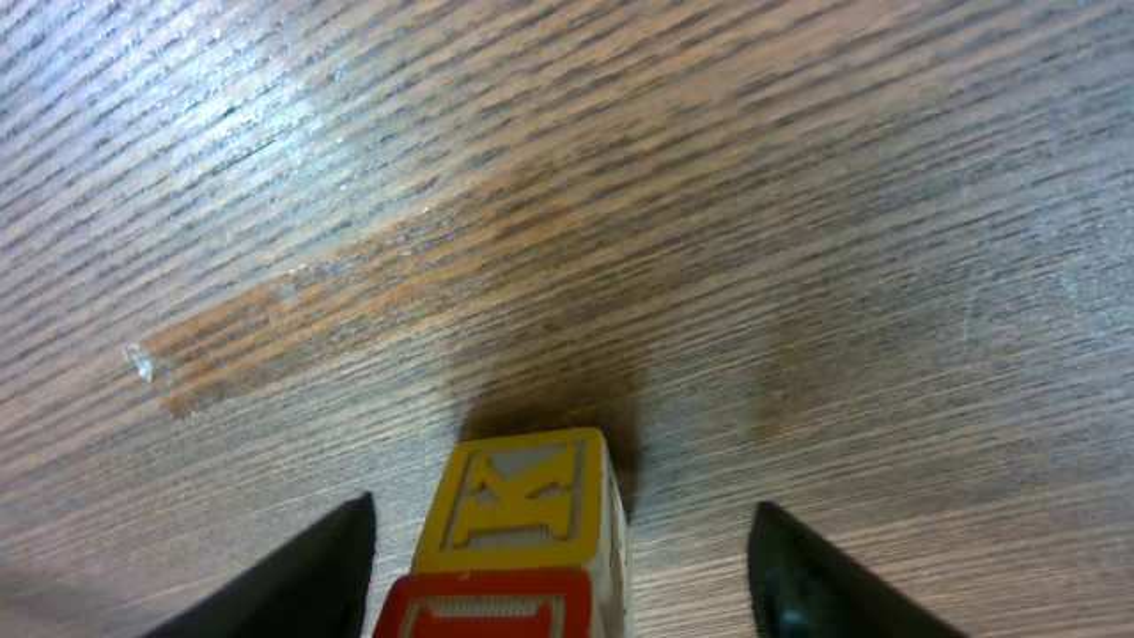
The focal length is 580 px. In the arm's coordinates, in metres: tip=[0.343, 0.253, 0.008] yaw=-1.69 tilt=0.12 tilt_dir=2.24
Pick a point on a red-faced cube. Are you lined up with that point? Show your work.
Red-faced cube: pixel (525, 603)
Going straight down, the gripper lands at: (569, 451)
Error right in the picture ≈ -0.003 m
Error up in the picture ≈ 0.007 m (as if seen from straight overhead; perspective puts the point's pixel below the landing spot)
Picture right, in the arm's axes = (cos(yaw), sin(yaw)) = (cos(-1.69), sin(-1.69)) = (-0.119, -0.993)
Picture up, in the arm's axes = (-sin(yaw), cos(yaw)) = (0.993, -0.119)
Move = error right × picture right + error up × picture up = -0.003 × (-0.119, -0.993) + 0.007 × (0.993, -0.119) = (0.007, 0.002) m
Goal = tip + move = (0.343, 0.253) + (0.007, 0.002) = (0.350, 0.255) m
Length of the move = √(0.007² + 0.002²) = 0.007 m
Lined up (within 0.02 m)? 0.007 < 0.02, so yes
